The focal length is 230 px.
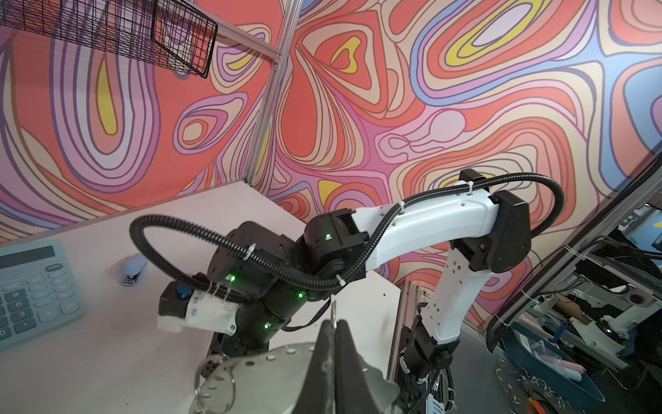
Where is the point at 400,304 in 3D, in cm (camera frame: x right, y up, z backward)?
(21.2, -29.2, -71.9)

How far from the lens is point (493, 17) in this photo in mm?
565

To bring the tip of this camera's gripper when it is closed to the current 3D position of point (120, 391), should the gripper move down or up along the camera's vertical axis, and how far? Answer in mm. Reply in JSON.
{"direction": "down", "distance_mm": 196}

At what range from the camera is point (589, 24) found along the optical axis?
0.511 m

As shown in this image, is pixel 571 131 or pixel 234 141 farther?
pixel 234 141

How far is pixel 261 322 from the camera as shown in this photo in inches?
11.54

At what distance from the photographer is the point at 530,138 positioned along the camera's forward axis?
1.975 ft

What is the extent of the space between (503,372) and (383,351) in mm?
388

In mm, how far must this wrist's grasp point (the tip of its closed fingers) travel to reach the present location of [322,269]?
177

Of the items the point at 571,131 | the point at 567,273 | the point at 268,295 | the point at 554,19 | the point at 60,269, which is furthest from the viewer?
the point at 567,273

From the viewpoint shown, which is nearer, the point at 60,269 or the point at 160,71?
the point at 60,269

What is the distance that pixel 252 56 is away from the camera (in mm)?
716

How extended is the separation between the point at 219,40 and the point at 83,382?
0.693 meters

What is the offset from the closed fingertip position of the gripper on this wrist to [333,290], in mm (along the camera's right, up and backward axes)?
(2, -49, -188)

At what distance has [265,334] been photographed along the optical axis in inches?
11.79

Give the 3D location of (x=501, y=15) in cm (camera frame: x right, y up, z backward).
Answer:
(40.7, 42.7, -55.9)

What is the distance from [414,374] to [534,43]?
2.530ft

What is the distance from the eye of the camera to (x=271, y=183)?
0.963 m

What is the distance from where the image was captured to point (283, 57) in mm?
788

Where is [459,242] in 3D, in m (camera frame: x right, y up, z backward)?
(0.216, -0.062, -0.395)

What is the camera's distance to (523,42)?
21.94 inches

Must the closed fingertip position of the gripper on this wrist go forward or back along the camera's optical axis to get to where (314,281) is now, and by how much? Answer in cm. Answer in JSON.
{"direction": "forward", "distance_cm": 16.4}

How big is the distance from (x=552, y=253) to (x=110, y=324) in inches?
40.34

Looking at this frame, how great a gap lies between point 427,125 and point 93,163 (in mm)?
821

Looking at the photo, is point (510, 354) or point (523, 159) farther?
point (510, 354)

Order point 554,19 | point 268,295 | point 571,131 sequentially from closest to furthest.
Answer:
point 268,295
point 554,19
point 571,131

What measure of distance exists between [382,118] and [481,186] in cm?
45.3
